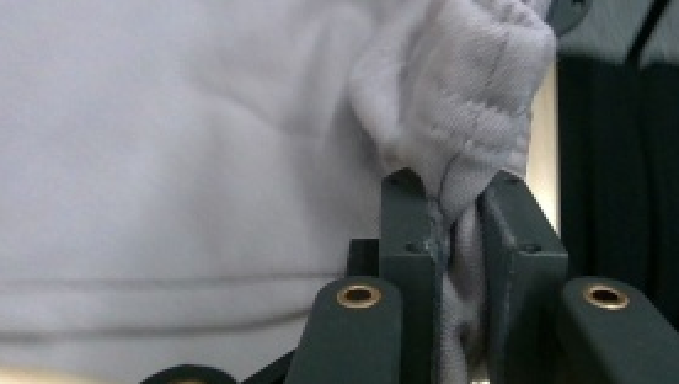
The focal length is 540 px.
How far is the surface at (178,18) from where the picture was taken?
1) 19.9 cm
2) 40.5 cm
1
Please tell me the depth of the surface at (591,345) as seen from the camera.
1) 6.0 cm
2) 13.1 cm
1
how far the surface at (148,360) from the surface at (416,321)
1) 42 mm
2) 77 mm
2
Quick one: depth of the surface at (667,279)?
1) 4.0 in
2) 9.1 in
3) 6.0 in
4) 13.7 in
2
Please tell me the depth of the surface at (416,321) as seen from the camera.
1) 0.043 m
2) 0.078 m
2
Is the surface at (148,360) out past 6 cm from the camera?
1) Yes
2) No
1
